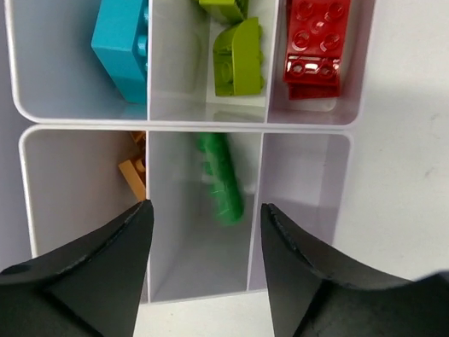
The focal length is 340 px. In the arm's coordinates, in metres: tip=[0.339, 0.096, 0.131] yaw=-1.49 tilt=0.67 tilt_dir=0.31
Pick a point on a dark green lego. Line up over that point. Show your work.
Dark green lego: at (222, 179)
Where the gripper would land: (240, 157)
Offset right in the image: about -0.008 m
Offset up in the image: about -0.009 m
Image right, in the arm's axes = (cos(yaw), sin(yaw)) = (cos(-1.49), sin(-1.49)) = (0.081, -0.997)
Image up, in the arm's axes = (-sin(yaw), cos(yaw)) = (0.997, 0.081)
Move = offset right * image right + offset up * image up = -0.008 * (0.081, -0.997) + (-0.009) * (0.997, 0.081) = (-0.010, 0.007) m
New position = tip + move = (0.339, 0.096) + (-0.010, 0.007) = (0.329, 0.103) m
Length of the move = sqrt((-0.010)^2 + 0.007^2) = 0.012 m
Lined up to begin with (within 0.02 m)? 0.012 < 0.02, so yes
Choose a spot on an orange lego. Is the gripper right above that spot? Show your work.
Orange lego: at (134, 177)
Where the gripper would land: (240, 157)
Offset right in the image: about -0.062 m
Offset up in the image: about -0.004 m
Image right, in the arm's axes = (cos(yaw), sin(yaw)) = (cos(-1.49), sin(-1.49)) = (0.081, -0.997)
Image up, in the arm's axes = (-sin(yaw), cos(yaw)) = (0.997, 0.081)
Move = offset right * image right + offset up * image up = -0.062 * (0.081, -0.997) + (-0.004) * (0.997, 0.081) = (-0.009, 0.061) m
New position = tip + move = (0.339, 0.096) + (-0.009, 0.061) = (0.330, 0.157) m
Length of the move = sqrt((-0.009)^2 + 0.061^2) = 0.062 m
Lined up (within 0.02 m)? 0.062 >= 0.02, so no
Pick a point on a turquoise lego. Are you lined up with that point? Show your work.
Turquoise lego: at (122, 43)
Where the gripper would land: (240, 157)
Offset right in the image: about -0.042 m
Offset up in the image: about 0.072 m
Image right, in the arm's axes = (cos(yaw), sin(yaw)) = (cos(-1.49), sin(-1.49)) = (0.081, -0.997)
Image up, in the arm's axes = (-sin(yaw), cos(yaw)) = (0.997, 0.081)
Move = offset right * image right + offset up * image up = -0.042 * (0.081, -0.997) + 0.072 * (0.997, 0.081) = (0.068, 0.048) m
New position = tip + move = (0.339, 0.096) + (0.068, 0.048) = (0.407, 0.144) m
Length of the move = sqrt(0.068^2 + 0.048^2) = 0.083 m
Lined up (within 0.02 m)? 0.083 >= 0.02, so no
